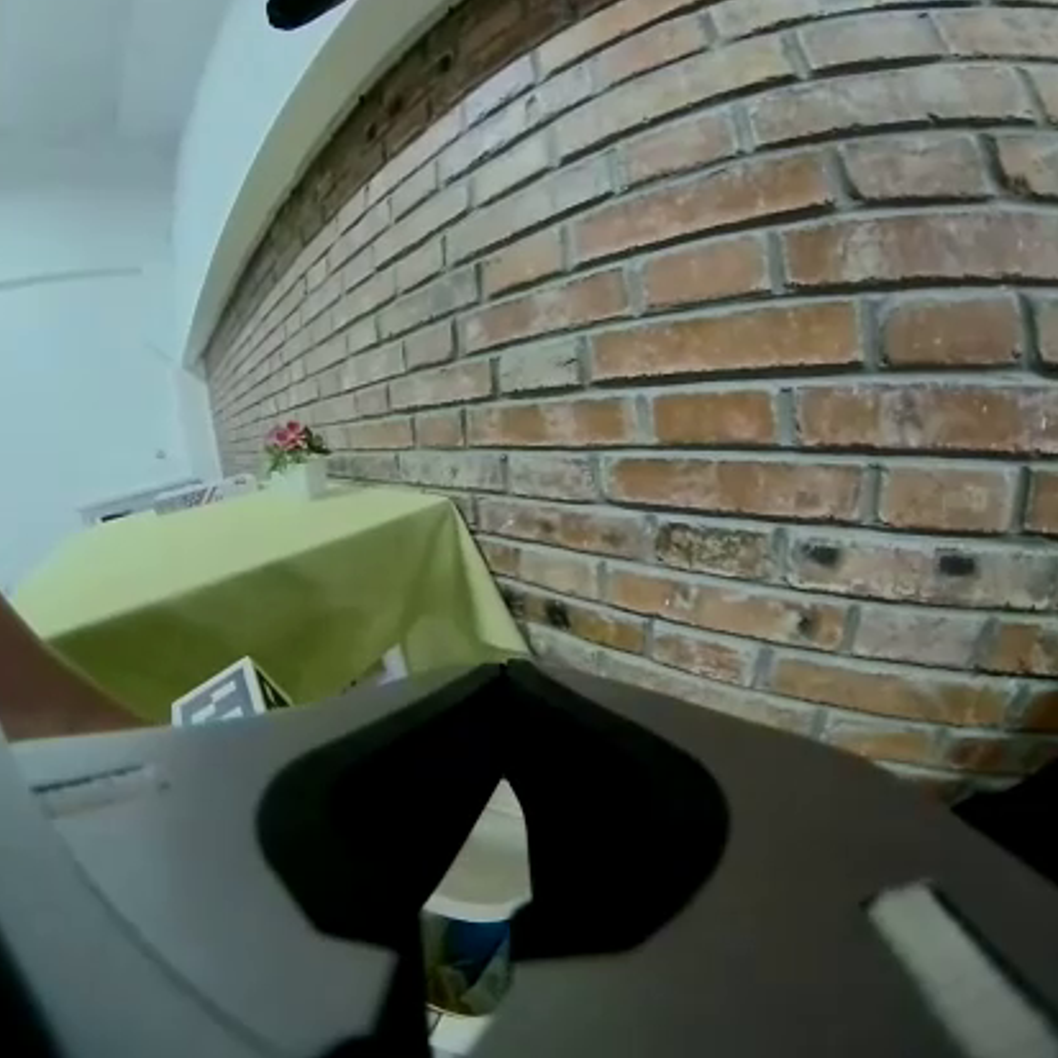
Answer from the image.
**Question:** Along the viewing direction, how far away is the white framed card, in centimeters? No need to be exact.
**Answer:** 19

